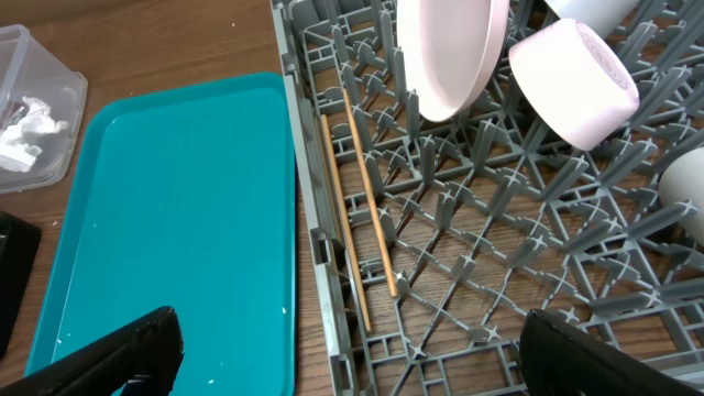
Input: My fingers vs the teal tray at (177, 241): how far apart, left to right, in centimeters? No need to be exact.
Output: 21 to the left
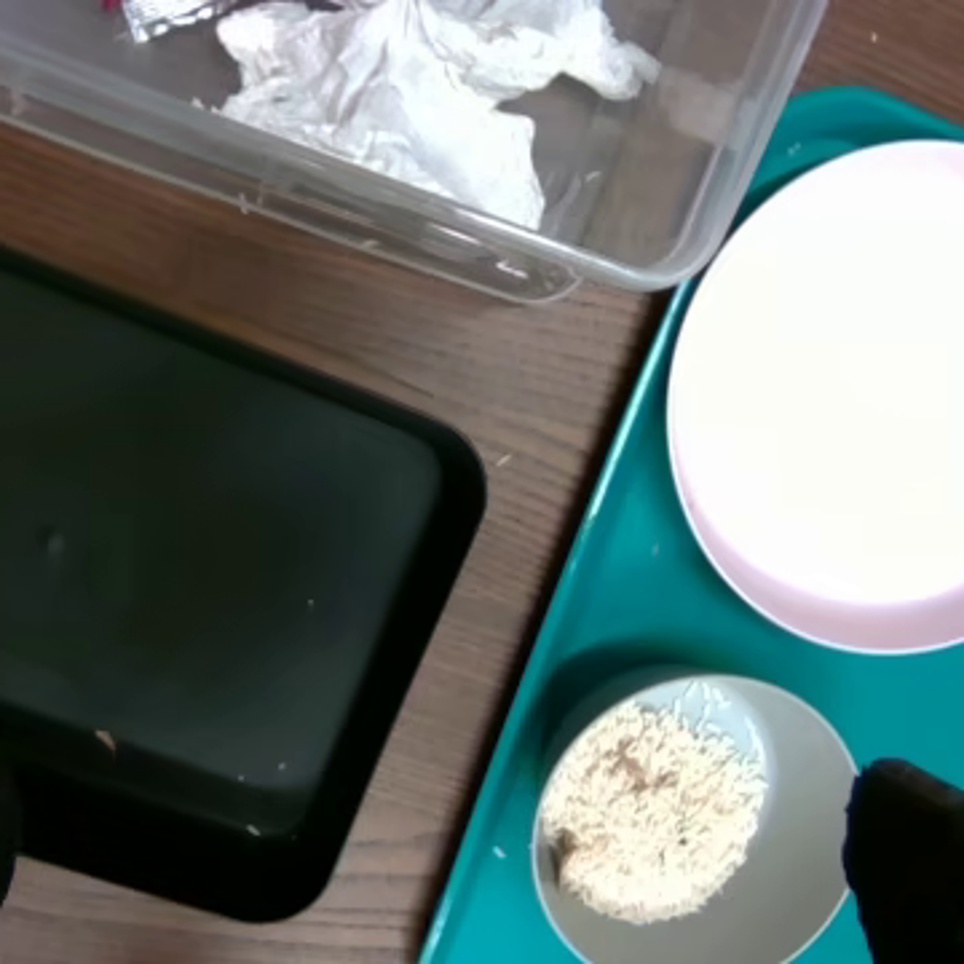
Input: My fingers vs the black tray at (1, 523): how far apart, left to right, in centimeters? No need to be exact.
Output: 16 to the left
